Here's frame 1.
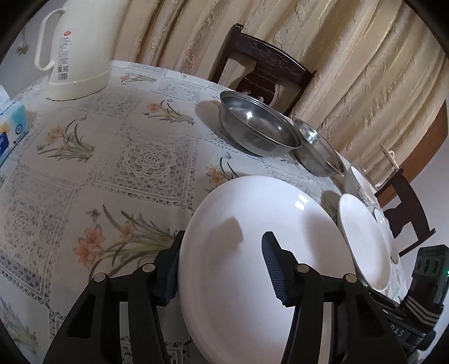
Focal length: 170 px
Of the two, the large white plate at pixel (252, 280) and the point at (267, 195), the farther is the point at (267, 195).
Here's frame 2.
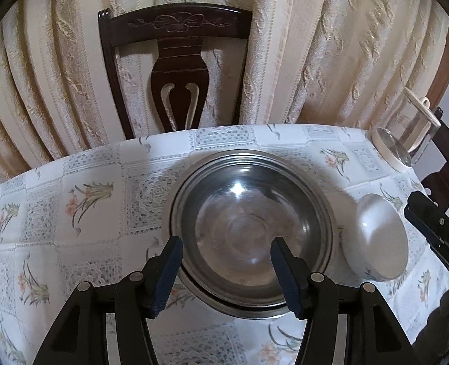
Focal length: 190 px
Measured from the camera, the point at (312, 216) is 18.2 centimeters away.
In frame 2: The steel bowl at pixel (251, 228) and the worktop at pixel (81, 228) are 20.5 centimeters apart.
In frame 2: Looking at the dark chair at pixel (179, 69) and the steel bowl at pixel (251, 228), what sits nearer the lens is the steel bowl.
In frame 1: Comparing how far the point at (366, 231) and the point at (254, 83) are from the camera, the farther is the point at (254, 83).
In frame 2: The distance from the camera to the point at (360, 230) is 15.6 centimeters.
